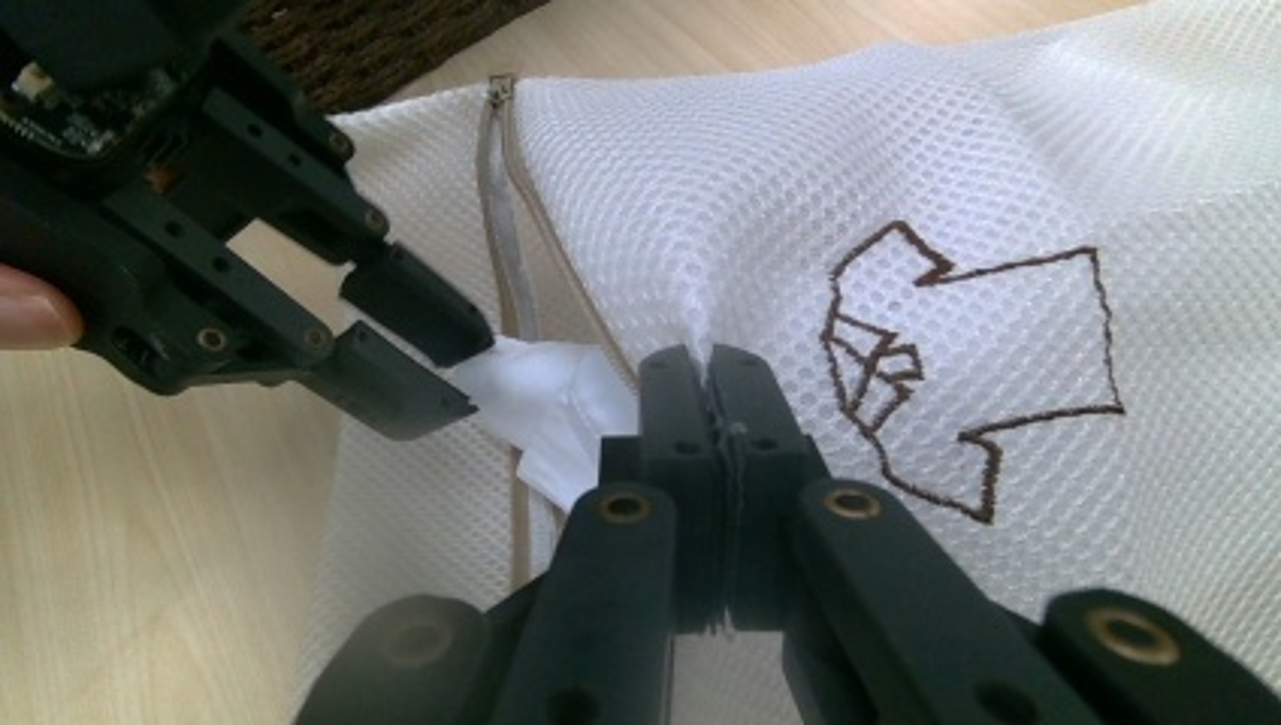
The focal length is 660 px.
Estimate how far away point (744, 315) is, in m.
0.16
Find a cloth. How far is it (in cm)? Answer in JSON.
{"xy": [962, 222], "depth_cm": 17.6}
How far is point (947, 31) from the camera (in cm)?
27.0
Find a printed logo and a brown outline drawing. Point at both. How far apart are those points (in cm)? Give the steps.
Printed logo: at (968, 351), depth: about 16.1 cm
Brown outline drawing: at (935, 279), depth: about 16.9 cm
Gap in the image plane: about 1.9 cm
Depth gap = 16.9 - 16.1 = 0.8 cm
Total distance = sqrt(gap in the image plane^2 + depth gap^2) = sqrt(1.9^2 + 0.8^2) = 2.1 cm
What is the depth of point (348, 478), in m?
0.23
